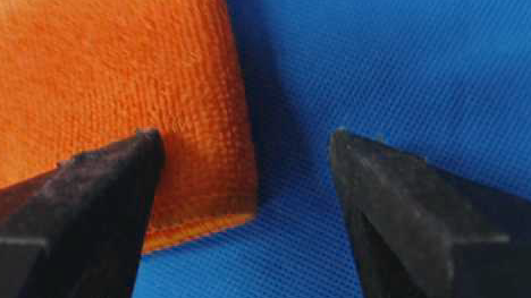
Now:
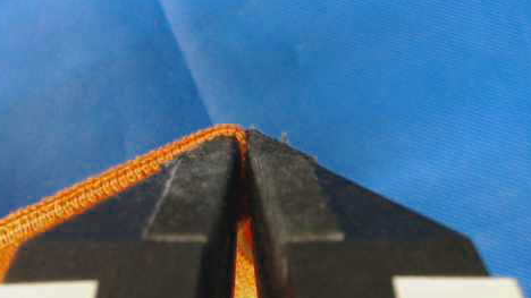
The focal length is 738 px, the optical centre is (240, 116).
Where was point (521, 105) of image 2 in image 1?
out of view
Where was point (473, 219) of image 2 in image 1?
out of view
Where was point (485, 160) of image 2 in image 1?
out of view
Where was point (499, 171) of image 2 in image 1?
out of view
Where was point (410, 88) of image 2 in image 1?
out of view
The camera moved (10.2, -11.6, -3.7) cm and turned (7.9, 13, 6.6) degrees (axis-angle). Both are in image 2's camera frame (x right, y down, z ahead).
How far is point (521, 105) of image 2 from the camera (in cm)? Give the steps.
In image 1: out of view, so can't triangulate
Estimated depth ≈ 27.1 cm
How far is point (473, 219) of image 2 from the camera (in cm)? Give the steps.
In image 1: out of view, so can't triangulate
Estimated depth ≈ 25.8 cm
